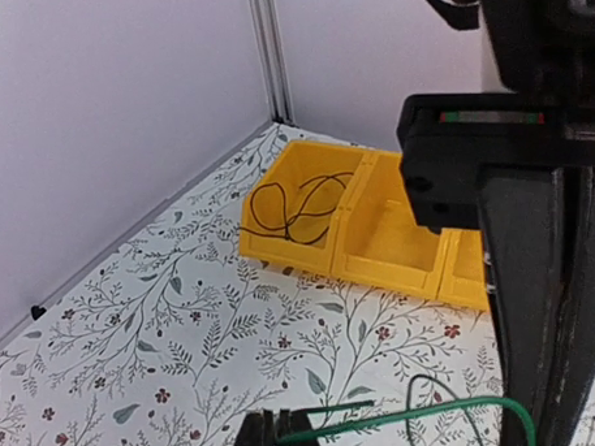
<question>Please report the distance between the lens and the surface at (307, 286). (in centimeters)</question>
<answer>52.2</answer>
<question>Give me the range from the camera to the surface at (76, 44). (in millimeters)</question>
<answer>481</answer>
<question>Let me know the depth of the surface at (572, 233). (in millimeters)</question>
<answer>91</answer>
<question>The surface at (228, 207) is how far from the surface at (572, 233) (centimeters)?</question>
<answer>57.9</answer>
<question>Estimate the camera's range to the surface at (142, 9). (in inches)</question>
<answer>21.2</answer>
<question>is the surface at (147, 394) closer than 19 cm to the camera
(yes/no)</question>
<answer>no</answer>
